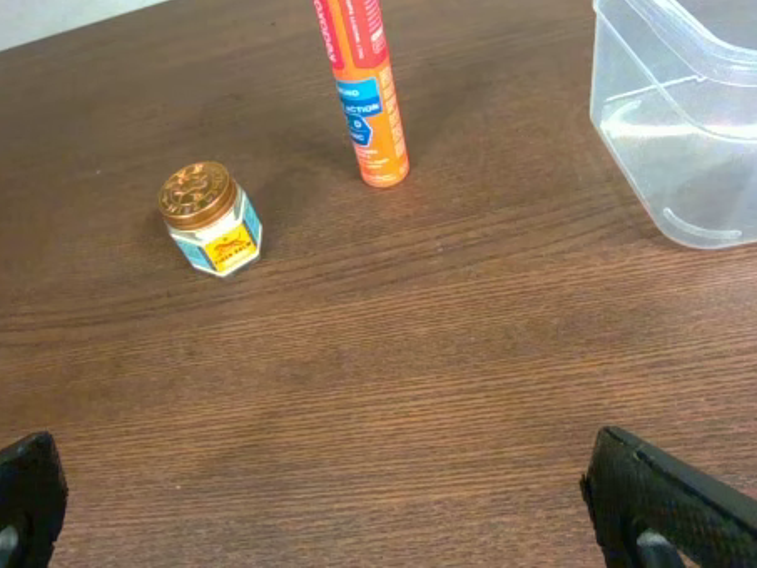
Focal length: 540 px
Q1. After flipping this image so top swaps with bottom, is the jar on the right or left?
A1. left

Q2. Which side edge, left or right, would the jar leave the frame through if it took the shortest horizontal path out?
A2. left

